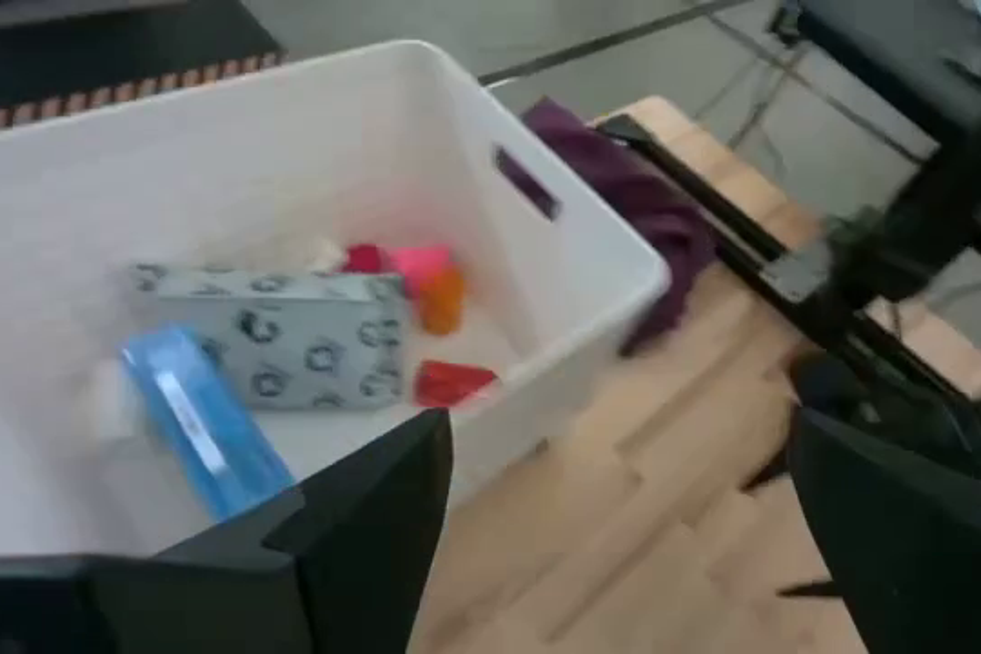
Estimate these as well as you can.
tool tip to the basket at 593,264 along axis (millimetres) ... 332
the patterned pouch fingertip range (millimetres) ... 423
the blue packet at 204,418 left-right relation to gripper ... left
